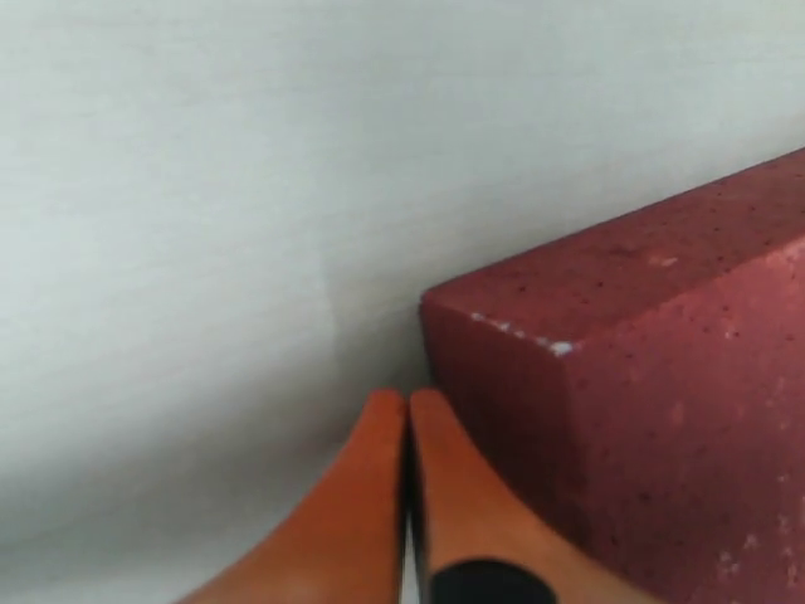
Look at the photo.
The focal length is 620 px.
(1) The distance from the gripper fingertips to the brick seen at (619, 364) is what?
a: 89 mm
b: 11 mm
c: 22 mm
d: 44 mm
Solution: d: 44 mm
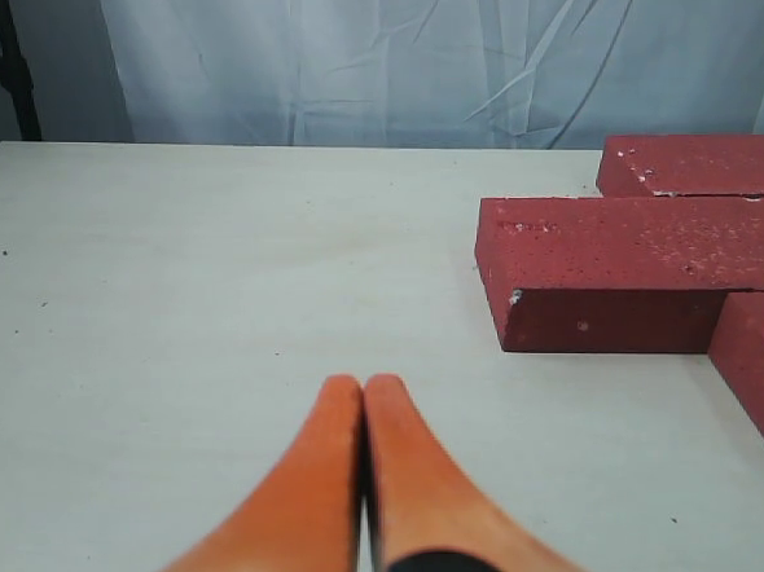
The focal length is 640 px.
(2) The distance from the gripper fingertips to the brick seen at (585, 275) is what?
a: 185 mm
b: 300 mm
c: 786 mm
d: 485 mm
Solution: b: 300 mm
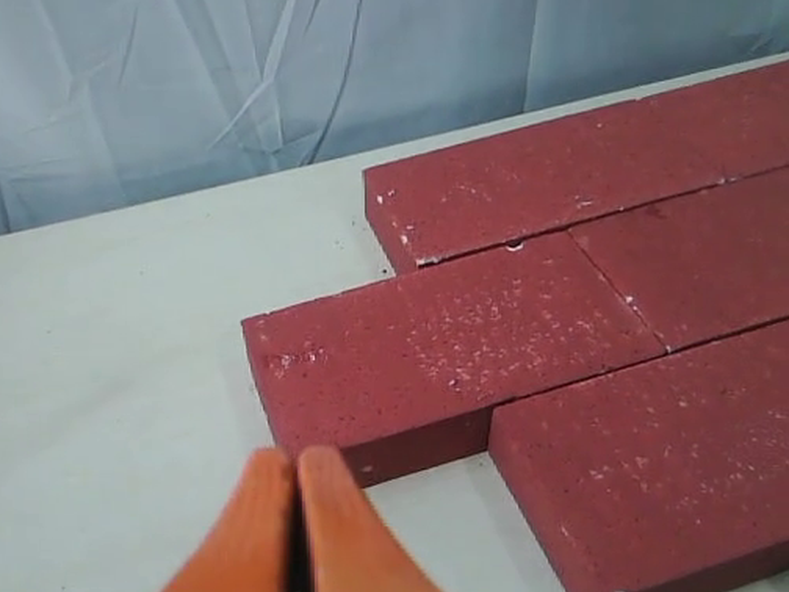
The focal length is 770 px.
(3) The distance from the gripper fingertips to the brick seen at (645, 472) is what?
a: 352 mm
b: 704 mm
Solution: a: 352 mm
